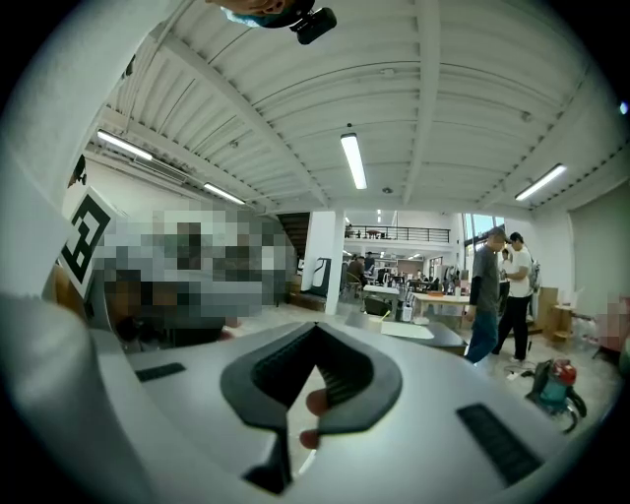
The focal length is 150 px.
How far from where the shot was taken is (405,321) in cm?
92.0
